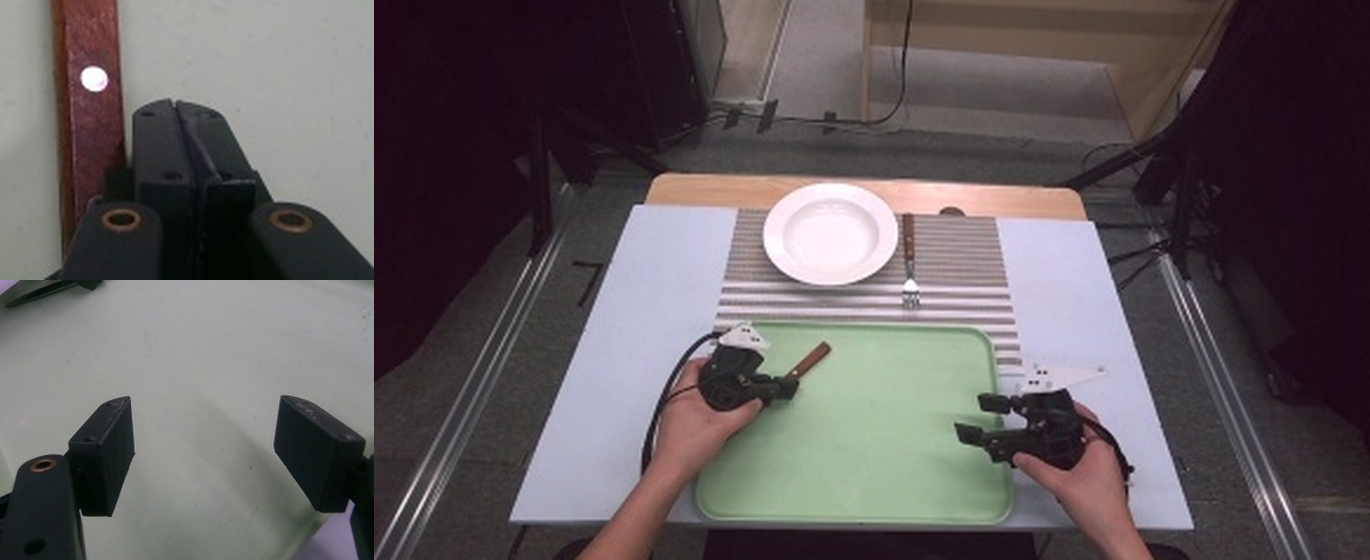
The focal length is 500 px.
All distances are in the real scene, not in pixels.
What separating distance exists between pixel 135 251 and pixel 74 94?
48 millimetres

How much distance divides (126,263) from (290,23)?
0.103 metres

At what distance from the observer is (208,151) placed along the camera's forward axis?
8.5 centimetres

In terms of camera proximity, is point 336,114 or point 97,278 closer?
point 97,278

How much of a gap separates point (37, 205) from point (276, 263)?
2.16 inches

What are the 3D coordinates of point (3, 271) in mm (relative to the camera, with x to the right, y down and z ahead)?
(-36, 26, 92)

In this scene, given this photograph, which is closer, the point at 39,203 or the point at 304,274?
the point at 304,274

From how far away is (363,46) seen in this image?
0.503ft

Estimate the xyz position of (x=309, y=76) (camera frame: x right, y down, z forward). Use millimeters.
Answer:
(33, -18, 141)

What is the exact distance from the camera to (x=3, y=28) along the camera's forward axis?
110 millimetres

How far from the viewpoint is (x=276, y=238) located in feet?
0.226

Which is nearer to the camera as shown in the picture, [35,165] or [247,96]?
[35,165]

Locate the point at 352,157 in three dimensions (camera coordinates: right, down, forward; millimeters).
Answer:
(43, 5, 137)

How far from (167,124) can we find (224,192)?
2.2 centimetres

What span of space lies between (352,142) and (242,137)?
33 millimetres

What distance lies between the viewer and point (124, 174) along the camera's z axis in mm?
87

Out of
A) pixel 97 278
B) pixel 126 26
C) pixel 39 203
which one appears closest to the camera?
pixel 97 278

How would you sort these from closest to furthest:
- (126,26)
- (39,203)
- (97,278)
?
(97,278) < (39,203) < (126,26)

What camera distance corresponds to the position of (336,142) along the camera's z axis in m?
0.136

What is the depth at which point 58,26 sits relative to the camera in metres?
0.109

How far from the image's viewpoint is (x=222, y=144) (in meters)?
0.088

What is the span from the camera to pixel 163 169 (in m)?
0.079

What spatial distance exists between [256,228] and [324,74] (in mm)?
84
